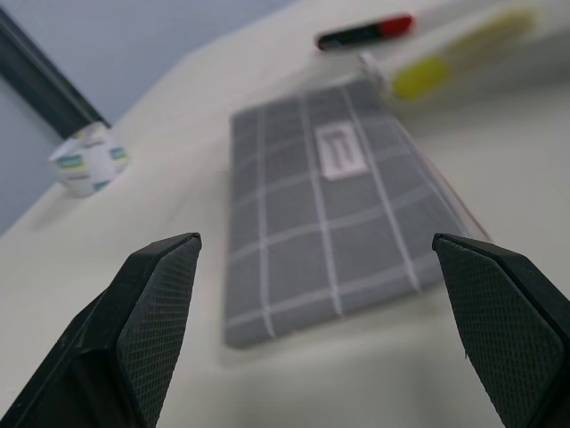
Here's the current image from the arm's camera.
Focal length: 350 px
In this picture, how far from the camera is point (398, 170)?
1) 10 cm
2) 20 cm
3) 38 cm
2)
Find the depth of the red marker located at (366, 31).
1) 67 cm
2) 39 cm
2)
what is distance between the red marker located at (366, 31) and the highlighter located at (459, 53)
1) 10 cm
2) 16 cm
2)
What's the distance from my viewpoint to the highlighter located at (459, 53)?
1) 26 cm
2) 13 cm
1)
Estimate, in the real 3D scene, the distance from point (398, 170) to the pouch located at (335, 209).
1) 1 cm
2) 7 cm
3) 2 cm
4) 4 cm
4)
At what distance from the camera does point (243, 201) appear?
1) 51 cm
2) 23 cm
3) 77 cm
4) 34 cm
2)
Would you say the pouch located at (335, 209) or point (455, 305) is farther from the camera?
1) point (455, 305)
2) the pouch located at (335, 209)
2)
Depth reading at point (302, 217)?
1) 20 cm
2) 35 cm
1)
